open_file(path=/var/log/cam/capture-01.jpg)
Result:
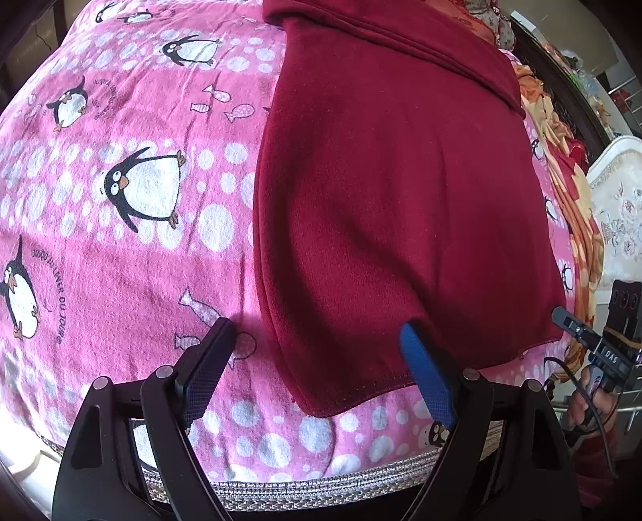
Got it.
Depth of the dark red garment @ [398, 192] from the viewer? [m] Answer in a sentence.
The camera is separated from the dark red garment @ [398, 192] by 0.145 meters.

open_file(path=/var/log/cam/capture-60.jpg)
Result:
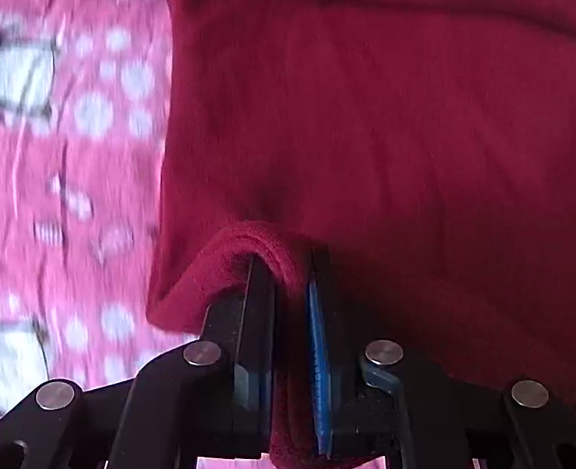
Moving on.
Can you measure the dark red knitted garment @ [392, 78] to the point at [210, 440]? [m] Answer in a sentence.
Measured in 3D, the distance from the dark red knitted garment @ [392, 78] to the point at [210, 440] is 0.219 meters.

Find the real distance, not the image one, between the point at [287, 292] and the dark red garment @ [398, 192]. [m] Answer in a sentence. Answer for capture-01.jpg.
The real-world distance between the point at [287, 292] and the dark red garment @ [398, 192] is approximately 0.092 meters.

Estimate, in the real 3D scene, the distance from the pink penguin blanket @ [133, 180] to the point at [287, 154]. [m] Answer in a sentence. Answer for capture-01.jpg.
Between the pink penguin blanket @ [133, 180] and the point at [287, 154], the distance is 0.089 meters.

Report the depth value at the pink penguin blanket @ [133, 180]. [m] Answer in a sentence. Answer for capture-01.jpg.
The camera is separated from the pink penguin blanket @ [133, 180] by 0.102 meters.

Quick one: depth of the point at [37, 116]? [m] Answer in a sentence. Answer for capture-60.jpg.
The camera is separated from the point at [37, 116] by 0.189 meters.

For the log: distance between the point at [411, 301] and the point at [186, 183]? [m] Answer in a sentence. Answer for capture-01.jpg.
The segment joining the point at [411, 301] and the point at [186, 183] has a length of 0.138 meters.

